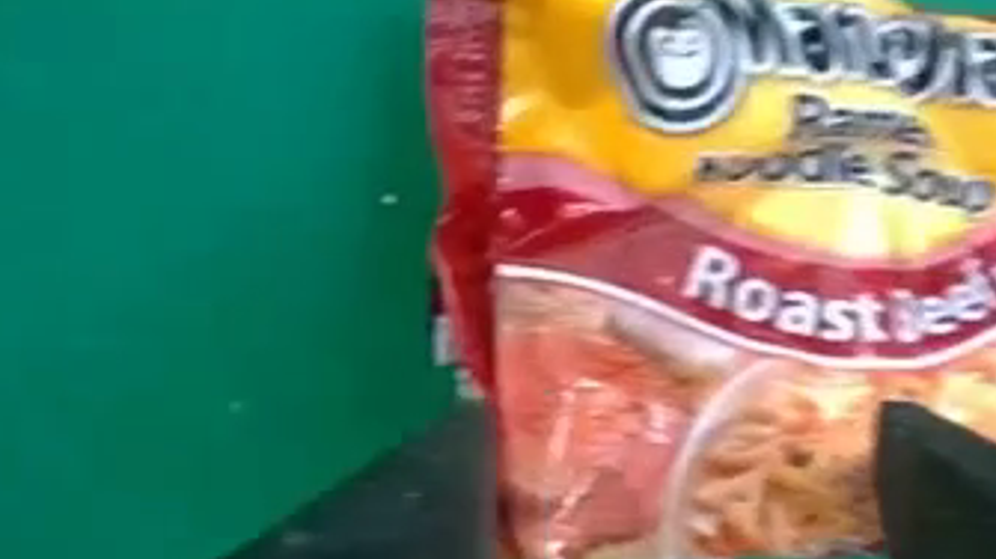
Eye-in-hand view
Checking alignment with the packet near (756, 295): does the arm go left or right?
Right
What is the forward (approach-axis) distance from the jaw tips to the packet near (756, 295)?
36mm
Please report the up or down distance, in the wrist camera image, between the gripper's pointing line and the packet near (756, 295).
Up by 4mm
